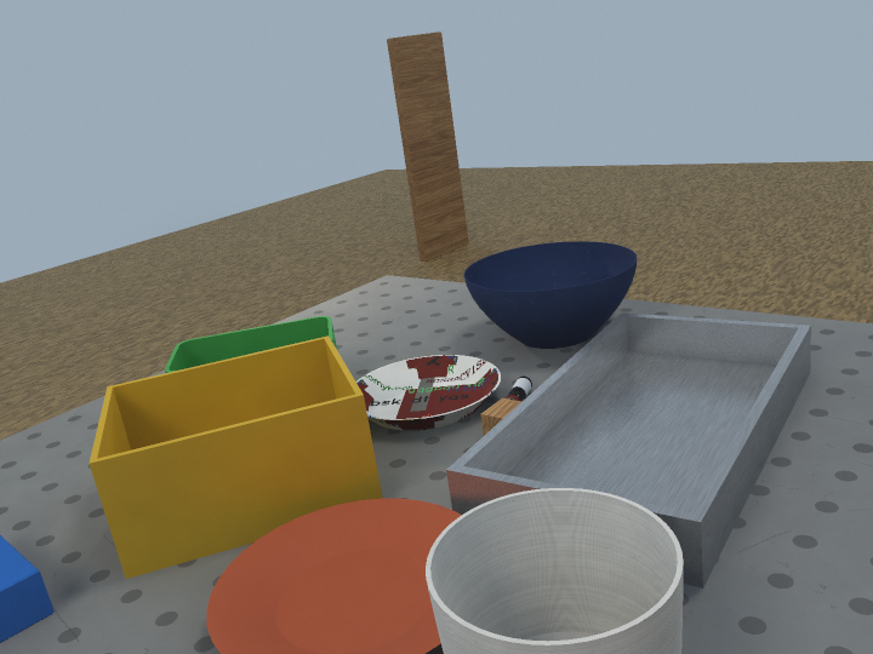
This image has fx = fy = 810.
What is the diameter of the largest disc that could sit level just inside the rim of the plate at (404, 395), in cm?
13 cm
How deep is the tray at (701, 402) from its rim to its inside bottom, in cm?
3 cm
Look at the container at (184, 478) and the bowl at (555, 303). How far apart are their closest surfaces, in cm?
17 cm
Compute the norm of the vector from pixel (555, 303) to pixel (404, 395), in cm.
16 cm
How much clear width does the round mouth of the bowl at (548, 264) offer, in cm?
17 cm
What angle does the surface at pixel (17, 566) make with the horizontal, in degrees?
0°
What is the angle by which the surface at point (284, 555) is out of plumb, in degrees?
67°
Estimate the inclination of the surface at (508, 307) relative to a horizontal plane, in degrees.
70°
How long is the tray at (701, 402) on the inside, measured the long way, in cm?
29 cm
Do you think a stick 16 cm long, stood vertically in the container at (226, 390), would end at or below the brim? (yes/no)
no
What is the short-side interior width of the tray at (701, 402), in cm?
15 cm
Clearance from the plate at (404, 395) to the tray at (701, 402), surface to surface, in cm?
6 cm
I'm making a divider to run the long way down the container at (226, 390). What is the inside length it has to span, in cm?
17 cm
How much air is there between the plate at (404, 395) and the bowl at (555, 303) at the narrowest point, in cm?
5 cm
